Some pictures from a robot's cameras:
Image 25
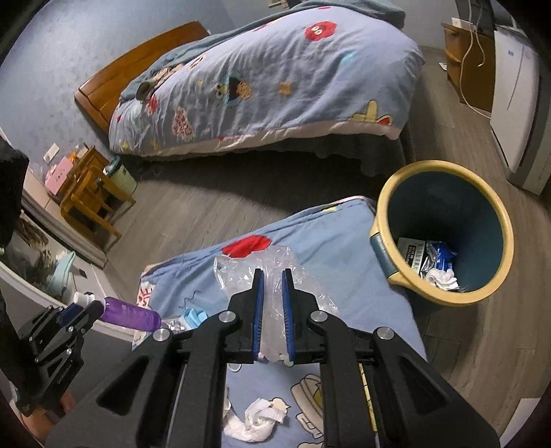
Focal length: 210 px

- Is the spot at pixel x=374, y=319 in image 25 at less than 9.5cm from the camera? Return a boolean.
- false
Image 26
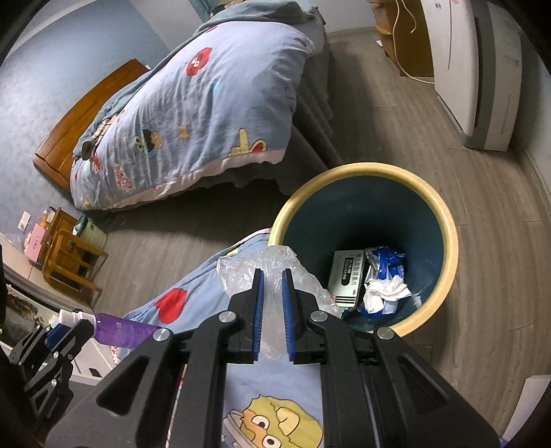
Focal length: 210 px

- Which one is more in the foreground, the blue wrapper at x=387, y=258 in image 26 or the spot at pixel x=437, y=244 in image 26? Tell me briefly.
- Closer: the spot at pixel x=437, y=244 in image 26
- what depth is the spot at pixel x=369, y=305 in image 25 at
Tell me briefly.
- Somewhere near 25.0cm.
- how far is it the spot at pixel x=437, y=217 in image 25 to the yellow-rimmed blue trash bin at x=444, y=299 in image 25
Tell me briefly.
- About 26.0cm.
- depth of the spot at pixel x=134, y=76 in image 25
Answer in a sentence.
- It's 131.4cm away.
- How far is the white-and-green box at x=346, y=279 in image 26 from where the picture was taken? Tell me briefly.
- Approximately 40.9cm.
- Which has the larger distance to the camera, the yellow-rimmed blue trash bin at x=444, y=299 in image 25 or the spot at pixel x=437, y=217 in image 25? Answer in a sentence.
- My answer is the spot at pixel x=437, y=217 in image 25.
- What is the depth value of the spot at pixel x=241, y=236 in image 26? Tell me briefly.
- 69.4cm, roughly.
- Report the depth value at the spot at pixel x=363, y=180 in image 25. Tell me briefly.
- Roughly 66.0cm.
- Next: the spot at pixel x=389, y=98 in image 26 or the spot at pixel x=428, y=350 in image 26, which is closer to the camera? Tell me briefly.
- Going with the spot at pixel x=428, y=350 in image 26.
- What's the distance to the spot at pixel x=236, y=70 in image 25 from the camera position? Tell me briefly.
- Depth: 47.9cm.
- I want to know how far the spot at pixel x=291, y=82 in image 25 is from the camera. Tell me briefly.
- Roughly 40.4cm.
